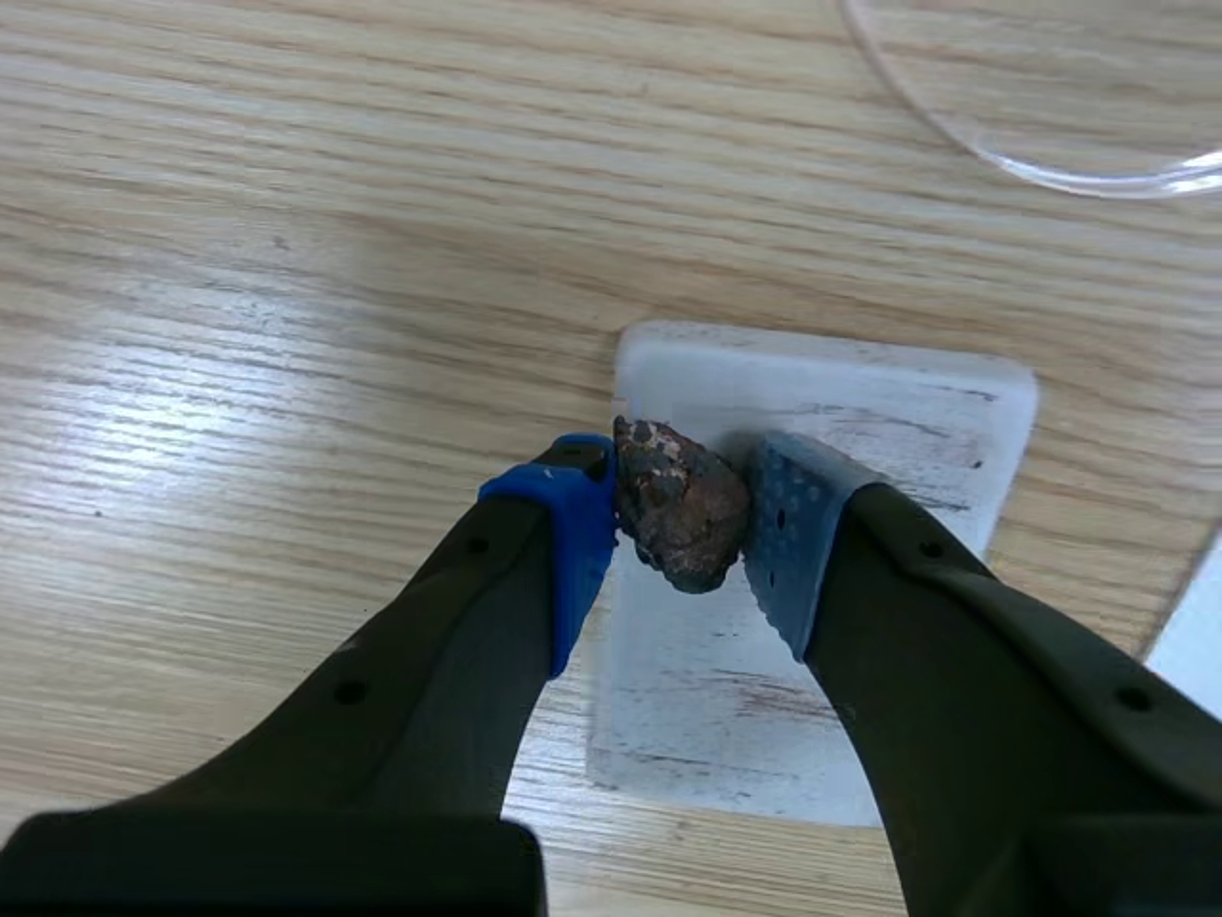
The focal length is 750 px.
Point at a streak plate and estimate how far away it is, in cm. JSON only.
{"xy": [881, 411], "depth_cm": 11.0}
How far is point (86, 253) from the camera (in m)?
0.127
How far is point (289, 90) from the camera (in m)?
0.111
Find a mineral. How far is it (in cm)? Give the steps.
Location: (673, 497)
Opposite edges: (618, 477), (741, 546)
Apparent size = √((741 − 618)² + (546 − 477)²) = 141 px
True size ≈ 2.5 cm
Depth = focal length × true size ÷ apparent size = 750 × 2.5 ÷ 141 = 13.3 cm
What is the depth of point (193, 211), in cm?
12.1
